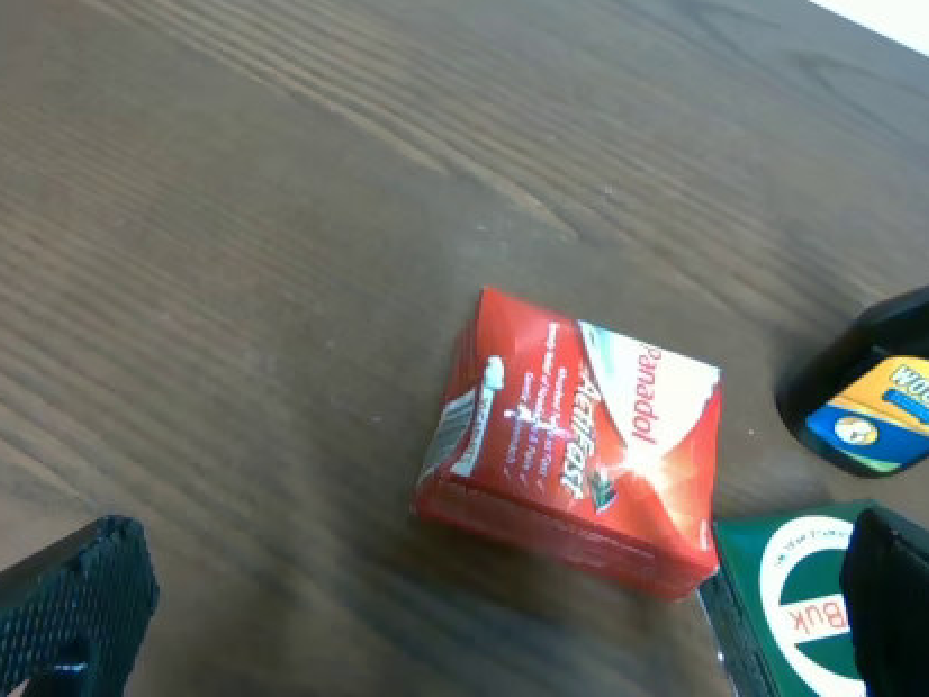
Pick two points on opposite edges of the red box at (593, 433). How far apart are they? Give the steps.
Physical span ≈ 7.2 cm
Opposite edges: (553, 555), (625, 337)
Span in pixels = √((625 - 553)² + (555 - 337)²) = 230 px
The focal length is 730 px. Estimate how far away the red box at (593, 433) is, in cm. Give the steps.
Distance from the camera = focal length × physical span / span in pixels = 730 × 7.2 / 230 = 22.9 cm
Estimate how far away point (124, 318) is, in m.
0.233
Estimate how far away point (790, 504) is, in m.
0.258
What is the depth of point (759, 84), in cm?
43.8
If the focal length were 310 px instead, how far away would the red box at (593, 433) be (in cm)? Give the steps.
Distance from the camera = focal length × physical span / span in pixels = 310 × 7.2 / 230 = 9.7 cm
